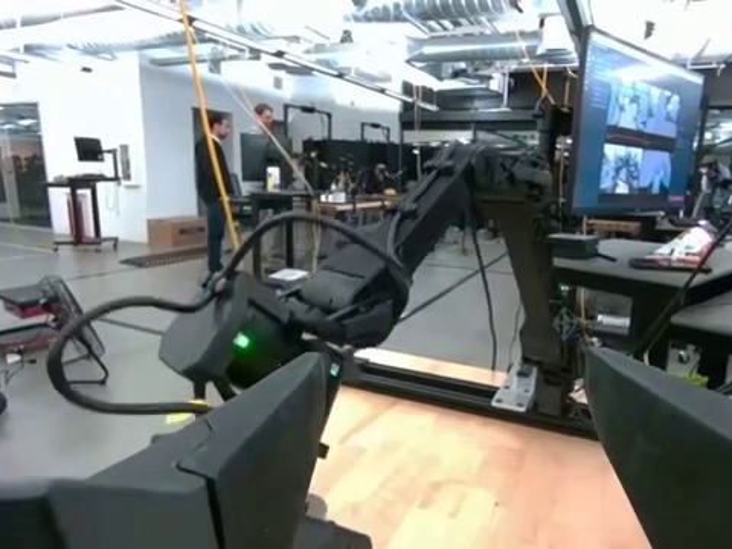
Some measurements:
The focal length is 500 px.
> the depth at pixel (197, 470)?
6.1 cm
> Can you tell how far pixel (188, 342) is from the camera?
31.9 cm
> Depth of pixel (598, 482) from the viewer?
56.1 cm
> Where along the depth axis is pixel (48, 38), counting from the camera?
576.4 cm
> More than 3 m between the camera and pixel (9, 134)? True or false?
True
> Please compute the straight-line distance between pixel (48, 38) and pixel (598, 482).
704.5 cm
